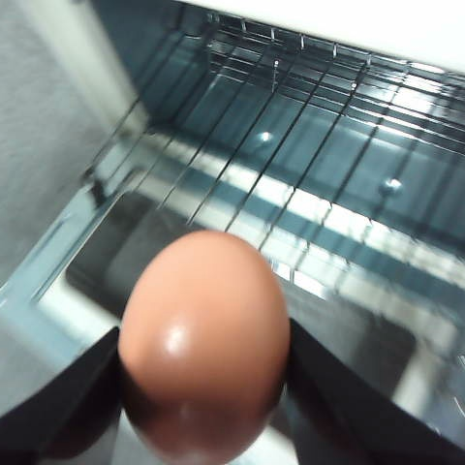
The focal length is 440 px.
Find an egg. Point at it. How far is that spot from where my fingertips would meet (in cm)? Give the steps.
Where the fingertips would meet: pixel (204, 336), depth ≈ 12.3 cm
Egg: pixel (205, 338), depth ≈ 9.1 cm
Ahead = object depth − fingertip depth = 9.1 − 12.3 = -3.2 cm
Right of the fingertips ≈ 0.0 cm
Down from the fingertips ≈ -0.7 cm
Straight-line distance = √(ahead² + right² + down²) = √((-3.2)² + 0.0² + (-0.7)²) = 3.3 cm
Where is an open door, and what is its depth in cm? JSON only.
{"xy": [68, 290], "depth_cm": 35.4}
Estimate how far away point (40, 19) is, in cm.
25.9
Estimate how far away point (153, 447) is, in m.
0.097
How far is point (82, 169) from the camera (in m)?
0.405
